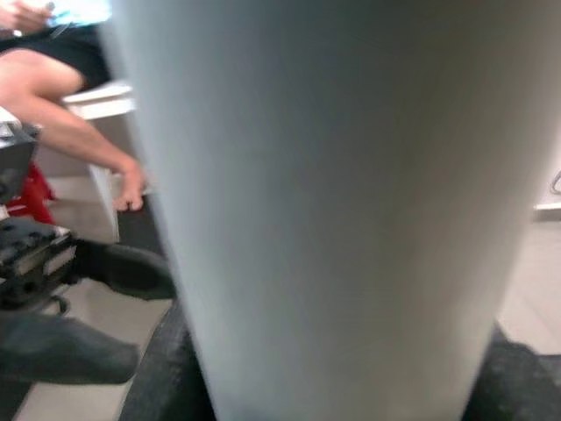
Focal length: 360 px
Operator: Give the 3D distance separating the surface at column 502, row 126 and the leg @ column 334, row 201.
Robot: 26 mm
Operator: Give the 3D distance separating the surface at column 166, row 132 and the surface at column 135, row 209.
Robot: 971 mm
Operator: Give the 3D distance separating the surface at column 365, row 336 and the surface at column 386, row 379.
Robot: 13 mm
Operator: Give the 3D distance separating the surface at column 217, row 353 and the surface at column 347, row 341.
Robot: 27 mm
